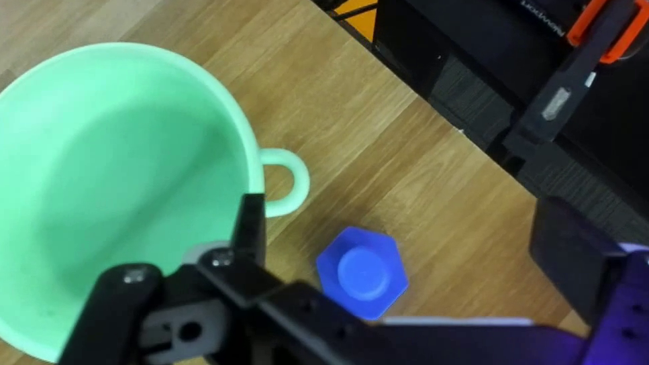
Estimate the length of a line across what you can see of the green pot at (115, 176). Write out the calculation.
Physical span ≈ 12.6 cm
Edges: (32, 68), (157, 266)
Apparent span = √((157 - 32)² + (266 - 68)²) = 234 px
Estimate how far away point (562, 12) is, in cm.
27.3
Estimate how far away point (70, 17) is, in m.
0.320
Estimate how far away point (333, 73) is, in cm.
29.7
